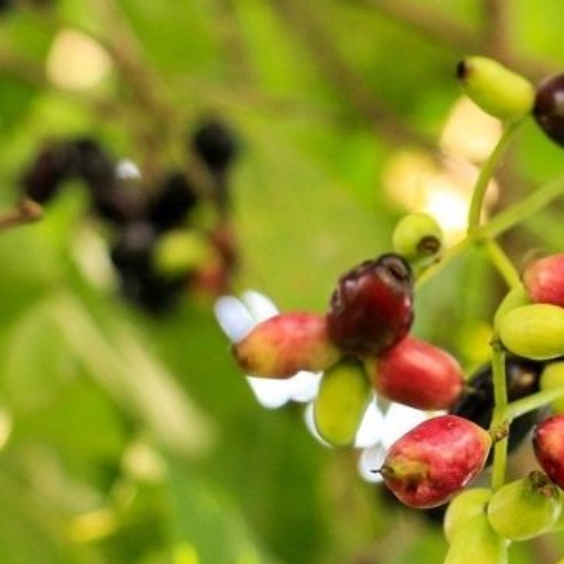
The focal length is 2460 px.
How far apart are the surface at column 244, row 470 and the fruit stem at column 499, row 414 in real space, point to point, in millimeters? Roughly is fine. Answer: It comes to 313 mm.
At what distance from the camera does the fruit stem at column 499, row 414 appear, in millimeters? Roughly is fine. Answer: It's 349 mm away.
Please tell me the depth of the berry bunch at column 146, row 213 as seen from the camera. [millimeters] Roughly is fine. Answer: The berry bunch at column 146, row 213 sits about 630 mm away.
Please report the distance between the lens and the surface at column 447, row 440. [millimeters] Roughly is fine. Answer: 332 mm, roughly.
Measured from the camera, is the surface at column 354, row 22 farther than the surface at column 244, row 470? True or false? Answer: True
